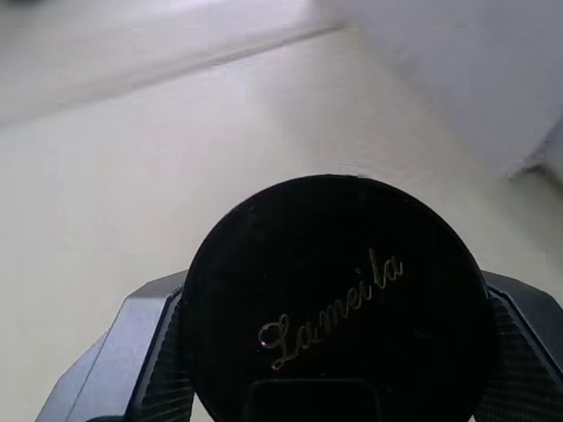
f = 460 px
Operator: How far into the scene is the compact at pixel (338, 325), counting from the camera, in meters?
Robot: 0.077m
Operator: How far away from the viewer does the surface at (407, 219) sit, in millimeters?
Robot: 76mm
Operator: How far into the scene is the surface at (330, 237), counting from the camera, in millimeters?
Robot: 76mm
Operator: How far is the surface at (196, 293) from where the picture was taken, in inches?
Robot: 2.9in
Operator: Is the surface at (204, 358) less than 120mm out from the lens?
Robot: Yes
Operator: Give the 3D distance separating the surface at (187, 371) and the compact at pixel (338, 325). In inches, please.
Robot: 1.0in
